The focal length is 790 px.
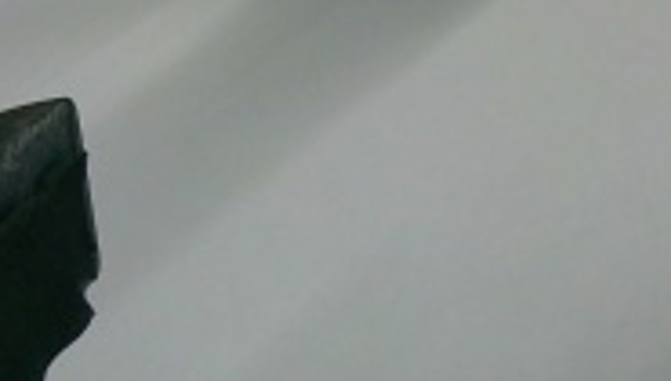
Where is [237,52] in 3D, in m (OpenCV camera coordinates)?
(-0.034, -0.049, 0.280)

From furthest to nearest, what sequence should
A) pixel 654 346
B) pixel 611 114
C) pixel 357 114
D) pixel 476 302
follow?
pixel 357 114, pixel 611 114, pixel 476 302, pixel 654 346

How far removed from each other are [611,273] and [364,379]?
5.8cm

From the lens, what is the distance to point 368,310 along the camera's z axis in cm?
18.4

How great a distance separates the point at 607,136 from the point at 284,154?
91mm

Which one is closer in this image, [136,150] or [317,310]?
[317,310]

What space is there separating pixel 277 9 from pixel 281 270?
0.418ft

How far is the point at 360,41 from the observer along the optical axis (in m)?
0.261

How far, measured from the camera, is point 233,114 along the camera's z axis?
0.834 feet

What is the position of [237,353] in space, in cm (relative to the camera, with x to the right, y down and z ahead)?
(-2.3, 3.8, 18.7)

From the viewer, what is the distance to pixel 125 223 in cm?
23.2

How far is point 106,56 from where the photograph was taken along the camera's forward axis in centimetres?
30.7

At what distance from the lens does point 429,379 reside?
0.166 meters

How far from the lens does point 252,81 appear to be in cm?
26.5

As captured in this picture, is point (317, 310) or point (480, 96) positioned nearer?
point (317, 310)

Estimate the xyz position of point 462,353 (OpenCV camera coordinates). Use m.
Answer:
(0.027, 0.035, 0.168)

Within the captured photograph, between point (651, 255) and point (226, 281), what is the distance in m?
0.103

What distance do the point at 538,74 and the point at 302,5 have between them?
10.3cm

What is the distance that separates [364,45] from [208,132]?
5.8 cm

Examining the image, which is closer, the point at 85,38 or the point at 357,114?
the point at 357,114

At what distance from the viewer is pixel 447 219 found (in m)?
0.195

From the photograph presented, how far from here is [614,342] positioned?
15.8 cm

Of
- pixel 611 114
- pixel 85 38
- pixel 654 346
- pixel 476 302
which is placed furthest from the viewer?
pixel 85 38
